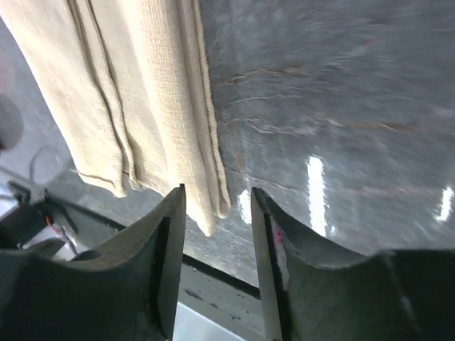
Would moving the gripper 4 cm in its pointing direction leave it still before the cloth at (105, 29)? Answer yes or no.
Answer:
Yes.
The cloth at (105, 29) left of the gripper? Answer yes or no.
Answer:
Yes.
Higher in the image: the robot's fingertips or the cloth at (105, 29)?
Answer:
The cloth at (105, 29).
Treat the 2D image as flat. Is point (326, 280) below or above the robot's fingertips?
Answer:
Below.
